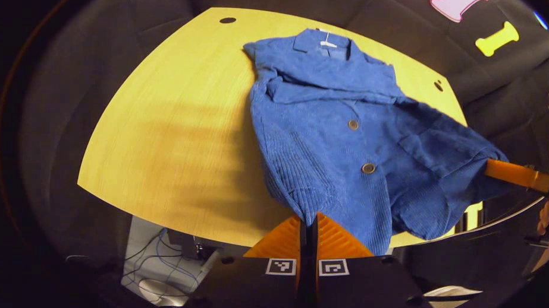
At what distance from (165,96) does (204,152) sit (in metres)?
0.203

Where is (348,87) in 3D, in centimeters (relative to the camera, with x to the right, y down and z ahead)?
(16.0, -17.1, 37.9)

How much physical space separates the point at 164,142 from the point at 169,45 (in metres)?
0.402

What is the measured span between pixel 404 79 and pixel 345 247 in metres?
0.667

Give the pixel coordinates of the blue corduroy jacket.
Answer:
[337,134]

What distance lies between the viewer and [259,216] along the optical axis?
1.009 ft

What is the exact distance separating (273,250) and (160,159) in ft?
1.070

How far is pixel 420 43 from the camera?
0.473 meters

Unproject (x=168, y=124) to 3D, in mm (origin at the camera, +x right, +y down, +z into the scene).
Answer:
(-229, -67, 355)

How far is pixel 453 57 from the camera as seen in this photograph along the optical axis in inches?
16.99

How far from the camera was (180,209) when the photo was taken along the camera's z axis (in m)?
0.298

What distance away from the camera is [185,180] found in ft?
1.044

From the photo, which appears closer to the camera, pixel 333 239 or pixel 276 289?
pixel 276 289

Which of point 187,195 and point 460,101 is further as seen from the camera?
point 460,101

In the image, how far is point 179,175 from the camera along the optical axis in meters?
0.320

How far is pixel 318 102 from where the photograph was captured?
0.366 meters

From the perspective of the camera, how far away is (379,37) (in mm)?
519

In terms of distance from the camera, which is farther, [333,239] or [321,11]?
[321,11]
